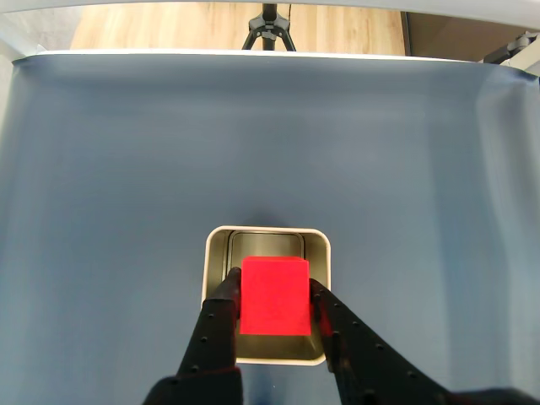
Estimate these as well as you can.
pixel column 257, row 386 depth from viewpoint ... 18 cm
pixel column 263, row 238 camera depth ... 19 cm
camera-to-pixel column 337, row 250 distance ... 19 cm
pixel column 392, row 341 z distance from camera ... 19 cm
